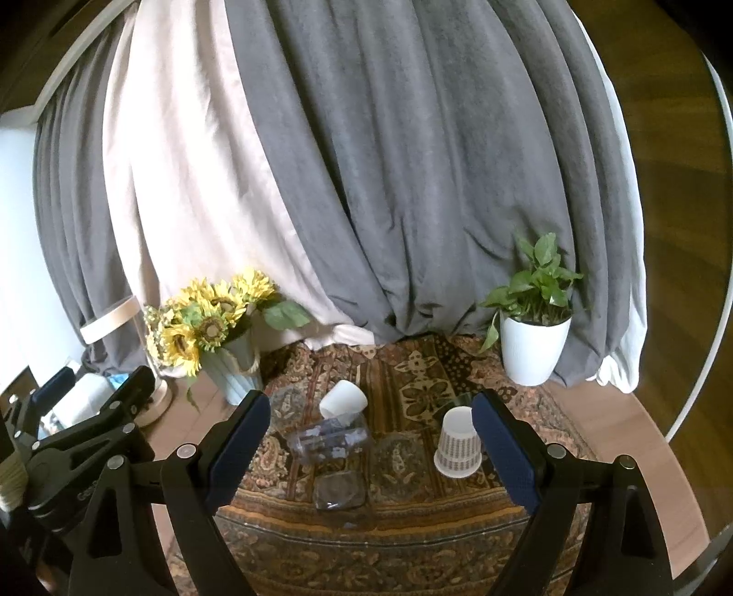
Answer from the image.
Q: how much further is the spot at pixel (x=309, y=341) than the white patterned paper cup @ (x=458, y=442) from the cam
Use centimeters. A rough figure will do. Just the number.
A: 34
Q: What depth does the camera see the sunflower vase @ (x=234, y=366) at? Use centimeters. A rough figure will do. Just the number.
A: 49
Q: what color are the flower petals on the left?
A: The petals are yellow.
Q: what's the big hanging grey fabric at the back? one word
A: Curtain
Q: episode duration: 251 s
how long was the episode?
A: 251 seconds
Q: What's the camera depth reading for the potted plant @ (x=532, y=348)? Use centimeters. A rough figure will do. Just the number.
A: 41
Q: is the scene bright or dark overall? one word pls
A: Bright
